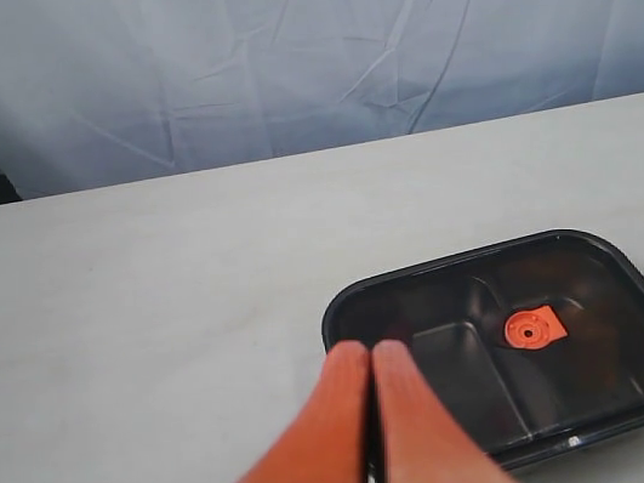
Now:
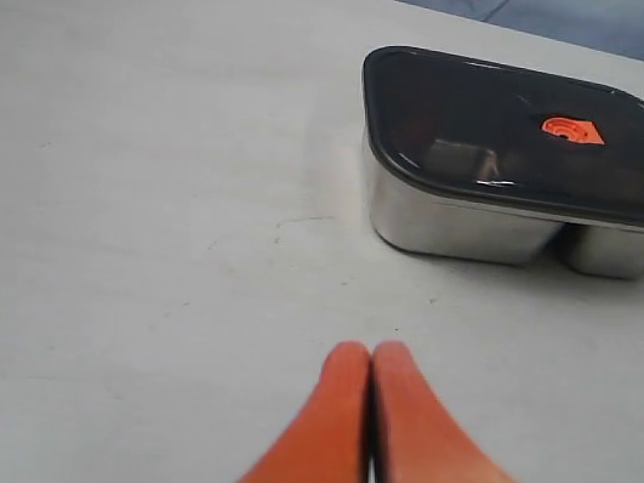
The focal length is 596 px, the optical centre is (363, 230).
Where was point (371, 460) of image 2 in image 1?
on the gripper
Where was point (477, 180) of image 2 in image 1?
hidden
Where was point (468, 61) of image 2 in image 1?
[413, 270]
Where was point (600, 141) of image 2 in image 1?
[563, 331]
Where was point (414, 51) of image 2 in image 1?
[362, 287]
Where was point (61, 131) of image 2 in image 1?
out of view
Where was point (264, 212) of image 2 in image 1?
out of view
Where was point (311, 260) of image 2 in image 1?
out of view
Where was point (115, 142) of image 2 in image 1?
out of view
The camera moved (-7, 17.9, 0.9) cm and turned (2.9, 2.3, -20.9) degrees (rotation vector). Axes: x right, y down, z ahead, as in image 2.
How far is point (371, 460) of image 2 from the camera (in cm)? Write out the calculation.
In image 1: it moves with the camera, so can't triangulate
Depth by eye ≈ 10.7 cm
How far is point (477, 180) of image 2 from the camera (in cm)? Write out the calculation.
In image 1: hidden, so can't triangulate
Depth by eye ≈ 31.7 cm
